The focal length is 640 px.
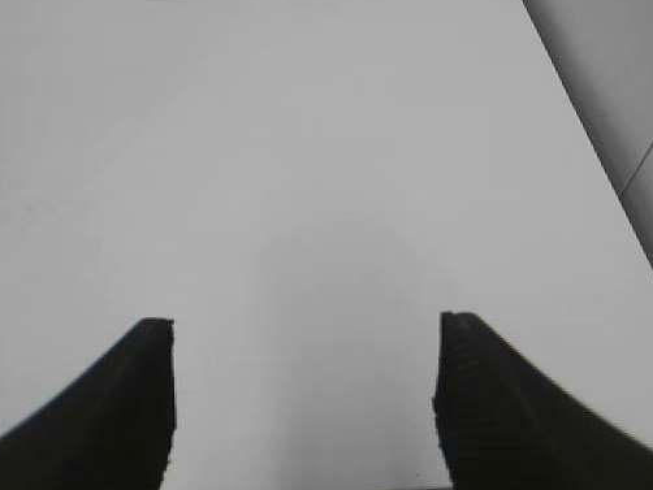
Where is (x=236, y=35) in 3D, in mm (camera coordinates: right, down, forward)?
(-73, -168, 508)

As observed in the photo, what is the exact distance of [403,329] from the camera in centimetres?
37.2

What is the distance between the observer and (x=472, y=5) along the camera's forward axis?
0.539 meters

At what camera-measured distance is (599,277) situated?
395 millimetres

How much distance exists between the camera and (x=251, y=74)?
48.4 cm

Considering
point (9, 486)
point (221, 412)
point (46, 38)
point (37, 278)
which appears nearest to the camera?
point (9, 486)

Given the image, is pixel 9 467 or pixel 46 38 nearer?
pixel 9 467

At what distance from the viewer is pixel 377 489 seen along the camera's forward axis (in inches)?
12.75

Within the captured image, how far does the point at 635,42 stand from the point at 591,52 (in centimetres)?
5.6

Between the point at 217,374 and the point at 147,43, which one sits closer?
the point at 217,374

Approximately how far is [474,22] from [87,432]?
51.5 centimetres

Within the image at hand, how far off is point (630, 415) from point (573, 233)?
118 millimetres

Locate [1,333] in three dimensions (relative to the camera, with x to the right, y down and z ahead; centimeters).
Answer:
(-18.4, 5.0, 36.3)

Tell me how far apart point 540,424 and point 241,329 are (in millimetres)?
298

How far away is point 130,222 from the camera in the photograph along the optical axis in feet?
1.333

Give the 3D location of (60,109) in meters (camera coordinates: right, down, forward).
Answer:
(-0.192, -0.098, 0.458)

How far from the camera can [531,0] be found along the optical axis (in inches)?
22.97

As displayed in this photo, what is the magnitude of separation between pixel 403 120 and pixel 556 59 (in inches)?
6.89

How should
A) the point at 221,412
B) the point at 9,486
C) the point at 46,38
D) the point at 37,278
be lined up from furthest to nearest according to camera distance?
the point at 46,38 > the point at 37,278 > the point at 221,412 > the point at 9,486

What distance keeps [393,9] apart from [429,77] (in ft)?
0.279

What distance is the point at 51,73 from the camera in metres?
0.477

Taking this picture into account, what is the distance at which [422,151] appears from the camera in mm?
447

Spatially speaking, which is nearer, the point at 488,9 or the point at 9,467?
the point at 9,467
